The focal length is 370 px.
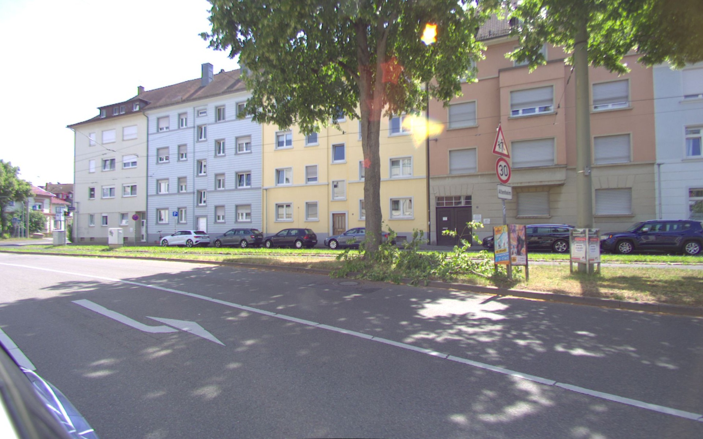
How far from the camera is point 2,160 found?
177 ft

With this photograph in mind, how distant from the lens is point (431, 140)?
26.0m

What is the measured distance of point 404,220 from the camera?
26607 millimetres

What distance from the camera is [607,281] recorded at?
24.4 feet

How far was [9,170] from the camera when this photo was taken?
53332 mm

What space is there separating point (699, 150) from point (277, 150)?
98.9 feet

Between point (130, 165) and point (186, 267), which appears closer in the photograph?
point (186, 267)

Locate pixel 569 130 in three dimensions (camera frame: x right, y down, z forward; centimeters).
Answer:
(1374, -529, 2252)

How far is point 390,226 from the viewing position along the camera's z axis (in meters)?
10.0

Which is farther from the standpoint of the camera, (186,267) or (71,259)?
(71,259)

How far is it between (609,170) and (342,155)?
770 inches

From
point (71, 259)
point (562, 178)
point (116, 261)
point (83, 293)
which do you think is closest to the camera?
point (83, 293)

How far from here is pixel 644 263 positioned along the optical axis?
1183 cm

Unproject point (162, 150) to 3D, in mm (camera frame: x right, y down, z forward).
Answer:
(-18847, -6797, 37391)

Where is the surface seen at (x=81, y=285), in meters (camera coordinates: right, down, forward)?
(-6.48, 1.61, 8.96)

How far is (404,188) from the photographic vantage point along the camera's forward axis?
26.7 meters

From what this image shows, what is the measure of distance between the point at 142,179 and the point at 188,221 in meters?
7.90

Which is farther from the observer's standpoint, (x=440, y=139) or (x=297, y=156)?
(x=297, y=156)

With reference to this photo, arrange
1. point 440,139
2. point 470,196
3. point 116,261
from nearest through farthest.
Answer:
point 116,261 < point 440,139 < point 470,196

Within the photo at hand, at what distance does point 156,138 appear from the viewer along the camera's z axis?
37541 millimetres

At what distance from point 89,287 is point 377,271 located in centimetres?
694

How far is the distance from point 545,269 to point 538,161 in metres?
14.9

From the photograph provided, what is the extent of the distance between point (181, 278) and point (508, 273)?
8210 mm
